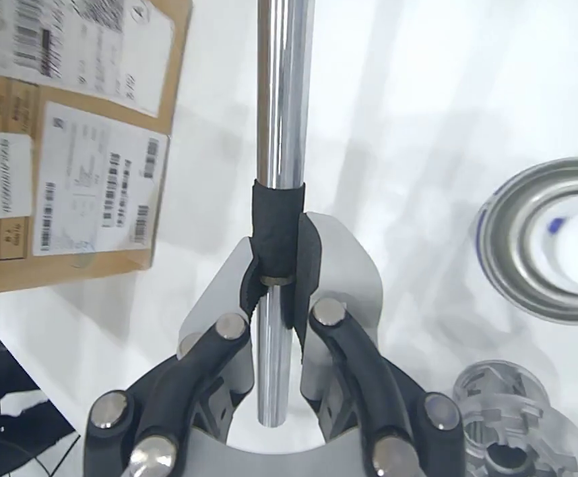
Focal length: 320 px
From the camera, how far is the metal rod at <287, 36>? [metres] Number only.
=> 0.082
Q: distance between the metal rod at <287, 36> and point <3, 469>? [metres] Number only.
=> 1.125
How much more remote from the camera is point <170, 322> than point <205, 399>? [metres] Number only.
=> 0.223
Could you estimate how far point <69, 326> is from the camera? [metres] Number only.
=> 0.384
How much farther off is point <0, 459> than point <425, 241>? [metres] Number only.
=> 0.548
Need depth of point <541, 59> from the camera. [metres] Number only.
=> 0.153
